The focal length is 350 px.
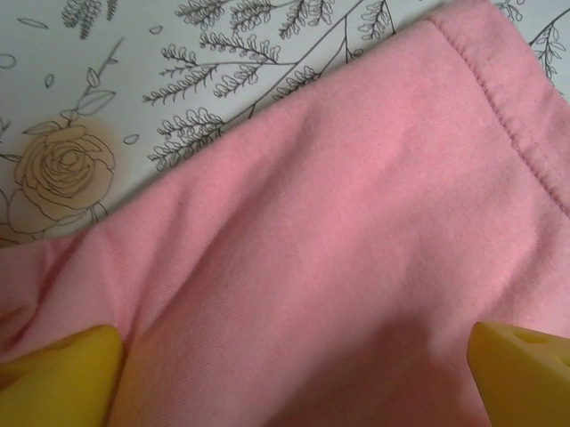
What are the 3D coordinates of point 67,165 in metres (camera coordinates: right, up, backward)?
(-0.065, 0.014, -0.101)

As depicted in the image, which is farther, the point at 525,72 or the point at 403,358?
the point at 525,72

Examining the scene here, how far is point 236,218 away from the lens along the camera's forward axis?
3.93 inches

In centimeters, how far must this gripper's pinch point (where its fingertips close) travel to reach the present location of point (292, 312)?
0.8

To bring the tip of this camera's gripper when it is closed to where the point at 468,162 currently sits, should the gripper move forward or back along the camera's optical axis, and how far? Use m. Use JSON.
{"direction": "forward", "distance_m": 0.020}

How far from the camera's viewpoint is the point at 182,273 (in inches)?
3.77

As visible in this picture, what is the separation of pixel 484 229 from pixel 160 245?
98 mm

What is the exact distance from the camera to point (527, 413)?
0.237ft

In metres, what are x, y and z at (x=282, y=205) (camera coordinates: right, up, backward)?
(-0.002, 0.003, -0.101)

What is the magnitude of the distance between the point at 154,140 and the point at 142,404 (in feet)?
0.240

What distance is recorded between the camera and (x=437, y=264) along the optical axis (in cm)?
10.6

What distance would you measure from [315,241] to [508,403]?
0.060 m

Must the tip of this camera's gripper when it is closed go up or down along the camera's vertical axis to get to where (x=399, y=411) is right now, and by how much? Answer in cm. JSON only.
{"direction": "down", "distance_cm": 2.2}

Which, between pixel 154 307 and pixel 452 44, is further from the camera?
pixel 452 44

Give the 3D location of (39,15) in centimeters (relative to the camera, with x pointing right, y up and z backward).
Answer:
(-7.6, 6.1, -10.5)

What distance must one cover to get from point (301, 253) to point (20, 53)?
0.338 feet

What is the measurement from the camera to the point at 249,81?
11.4 cm

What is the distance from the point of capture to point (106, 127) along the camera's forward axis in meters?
0.104

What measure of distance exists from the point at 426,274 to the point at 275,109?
68 millimetres

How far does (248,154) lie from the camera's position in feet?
0.337

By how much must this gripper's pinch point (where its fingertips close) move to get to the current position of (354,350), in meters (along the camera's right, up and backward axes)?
(0.017, -0.005, -0.005)

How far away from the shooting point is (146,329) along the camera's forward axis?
92 mm

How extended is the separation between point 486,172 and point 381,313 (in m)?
0.059

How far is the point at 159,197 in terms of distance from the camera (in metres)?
0.096
